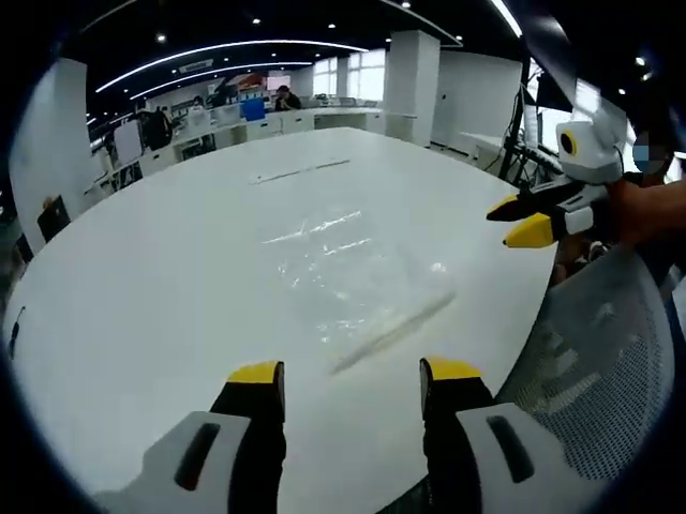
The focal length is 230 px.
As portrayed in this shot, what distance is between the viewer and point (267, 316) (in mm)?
224

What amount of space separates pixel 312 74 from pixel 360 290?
7090 mm

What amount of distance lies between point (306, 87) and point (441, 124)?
13.376ft

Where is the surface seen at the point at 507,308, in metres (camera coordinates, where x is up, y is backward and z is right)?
(-0.063, -0.232, 0.200)

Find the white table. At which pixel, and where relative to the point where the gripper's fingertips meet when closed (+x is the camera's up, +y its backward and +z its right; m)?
[162, 269], offset (0.035, -0.143, -0.292)

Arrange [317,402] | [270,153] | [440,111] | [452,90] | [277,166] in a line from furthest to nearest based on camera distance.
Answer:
[440,111] → [452,90] → [270,153] → [277,166] → [317,402]

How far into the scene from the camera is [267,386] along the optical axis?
0.081 metres

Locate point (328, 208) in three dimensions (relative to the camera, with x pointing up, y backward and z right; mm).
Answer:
(92, -399, -38)

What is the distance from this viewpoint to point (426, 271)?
28.4 centimetres

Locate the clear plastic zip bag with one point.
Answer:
[355, 281]

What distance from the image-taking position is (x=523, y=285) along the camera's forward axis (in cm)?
26.3

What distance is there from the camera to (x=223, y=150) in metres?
0.855

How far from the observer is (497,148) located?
1.570 meters

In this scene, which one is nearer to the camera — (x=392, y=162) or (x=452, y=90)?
(x=392, y=162)

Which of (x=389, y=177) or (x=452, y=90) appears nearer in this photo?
(x=389, y=177)

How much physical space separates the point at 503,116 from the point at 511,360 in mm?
4510

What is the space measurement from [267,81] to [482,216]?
4641 millimetres

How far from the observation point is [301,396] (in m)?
0.163

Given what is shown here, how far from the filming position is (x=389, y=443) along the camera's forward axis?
0.132 meters
